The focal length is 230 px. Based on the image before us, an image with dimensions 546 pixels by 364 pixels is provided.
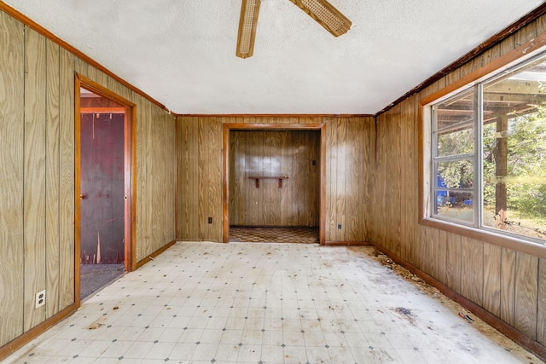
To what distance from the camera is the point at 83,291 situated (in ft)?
8.29

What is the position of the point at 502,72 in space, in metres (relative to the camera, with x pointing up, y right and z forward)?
(0.92, 1.94, 1.91)

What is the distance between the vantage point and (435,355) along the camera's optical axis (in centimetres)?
160

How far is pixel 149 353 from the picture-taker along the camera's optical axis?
63.3 inches

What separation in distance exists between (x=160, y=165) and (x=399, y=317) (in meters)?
3.75

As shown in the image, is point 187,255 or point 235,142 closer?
point 187,255

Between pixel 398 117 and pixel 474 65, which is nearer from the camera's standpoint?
pixel 474 65

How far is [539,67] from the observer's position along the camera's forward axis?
1.67m

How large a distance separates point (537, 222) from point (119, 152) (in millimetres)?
4526

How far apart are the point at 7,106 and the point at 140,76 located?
1.31 m

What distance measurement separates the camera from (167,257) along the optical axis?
3496 millimetres

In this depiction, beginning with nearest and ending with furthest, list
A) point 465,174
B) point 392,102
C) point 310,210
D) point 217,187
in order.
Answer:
1. point 465,174
2. point 392,102
3. point 217,187
4. point 310,210

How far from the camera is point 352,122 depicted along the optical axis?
4172 mm

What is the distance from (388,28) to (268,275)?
2818 mm

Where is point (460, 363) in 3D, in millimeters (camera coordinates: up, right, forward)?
(-1232, 1270, 1530)

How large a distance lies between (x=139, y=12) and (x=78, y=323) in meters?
2.53

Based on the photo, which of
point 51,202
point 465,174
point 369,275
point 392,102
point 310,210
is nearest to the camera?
point 51,202

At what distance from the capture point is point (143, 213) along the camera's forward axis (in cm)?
326

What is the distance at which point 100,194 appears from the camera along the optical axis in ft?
10.7

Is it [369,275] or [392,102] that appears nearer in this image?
[369,275]

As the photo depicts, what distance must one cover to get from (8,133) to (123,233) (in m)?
2.04

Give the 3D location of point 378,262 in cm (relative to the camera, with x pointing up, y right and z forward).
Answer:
(-120, 155, 333)

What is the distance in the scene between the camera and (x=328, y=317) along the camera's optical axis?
2027 millimetres
